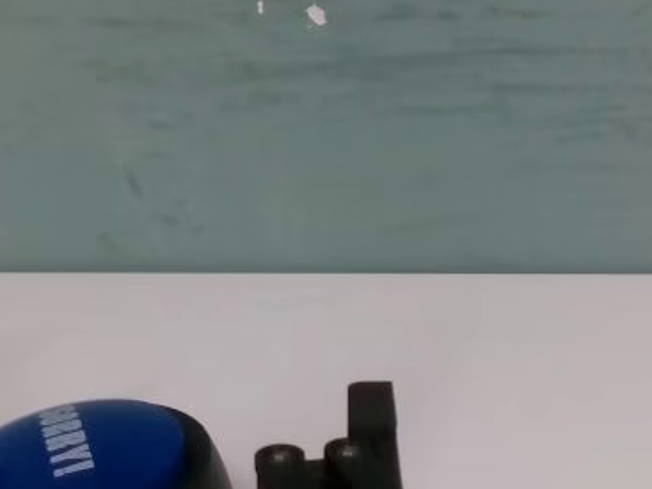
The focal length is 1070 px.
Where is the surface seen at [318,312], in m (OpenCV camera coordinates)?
(-0.003, 0.030, 0.477)

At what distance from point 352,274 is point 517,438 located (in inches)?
6.86

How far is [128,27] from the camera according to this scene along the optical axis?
0.507 meters

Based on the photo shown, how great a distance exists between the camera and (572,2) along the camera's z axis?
448 millimetres

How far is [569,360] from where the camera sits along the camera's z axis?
0.408 m

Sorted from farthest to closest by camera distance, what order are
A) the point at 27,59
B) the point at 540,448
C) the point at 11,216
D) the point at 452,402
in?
the point at 11,216
the point at 27,59
the point at 452,402
the point at 540,448

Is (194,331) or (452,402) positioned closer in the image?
(452,402)

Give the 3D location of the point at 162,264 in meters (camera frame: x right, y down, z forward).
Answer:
(-0.083, 0.010, 0.549)

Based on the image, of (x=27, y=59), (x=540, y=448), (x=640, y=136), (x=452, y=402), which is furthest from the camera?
(x=27, y=59)

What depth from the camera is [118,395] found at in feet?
1.375

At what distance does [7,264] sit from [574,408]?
0.330 m

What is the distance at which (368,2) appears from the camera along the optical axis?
0.471 m

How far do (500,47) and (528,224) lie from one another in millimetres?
82

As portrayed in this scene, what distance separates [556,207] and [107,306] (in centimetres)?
21.5

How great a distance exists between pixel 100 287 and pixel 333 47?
16.8 centimetres

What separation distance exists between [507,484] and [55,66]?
0.313m

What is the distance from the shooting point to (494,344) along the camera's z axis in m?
0.428

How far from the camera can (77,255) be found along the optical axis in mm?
561

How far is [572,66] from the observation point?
0.457 meters

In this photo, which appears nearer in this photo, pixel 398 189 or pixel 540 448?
pixel 540 448

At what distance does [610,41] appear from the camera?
450 mm

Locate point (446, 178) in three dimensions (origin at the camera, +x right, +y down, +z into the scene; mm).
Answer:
(55, -30, 491)

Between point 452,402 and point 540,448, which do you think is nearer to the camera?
point 540,448
